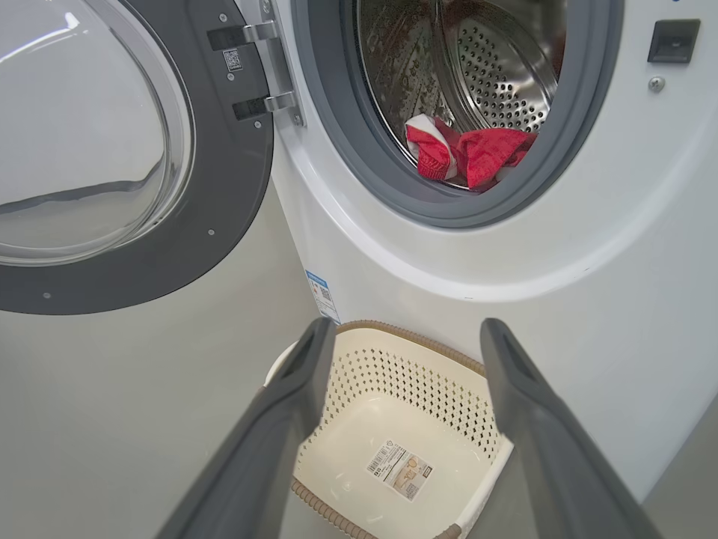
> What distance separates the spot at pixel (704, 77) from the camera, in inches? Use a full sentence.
The range from the camera to the spot at pixel (704, 77) is 7.2 in.
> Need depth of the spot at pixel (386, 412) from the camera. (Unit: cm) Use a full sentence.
The spot at pixel (386, 412) appears at a camera distance of 55.6 cm.
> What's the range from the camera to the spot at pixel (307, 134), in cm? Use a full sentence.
Measured from the camera, the spot at pixel (307, 134) is 49.9 cm away.
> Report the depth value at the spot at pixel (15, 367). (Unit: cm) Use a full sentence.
The spot at pixel (15, 367) is at a depth of 82.1 cm.
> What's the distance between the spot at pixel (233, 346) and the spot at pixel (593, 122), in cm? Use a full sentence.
The spot at pixel (233, 346) and the spot at pixel (593, 122) are 71.6 cm apart.
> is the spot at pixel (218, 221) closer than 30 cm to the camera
nope
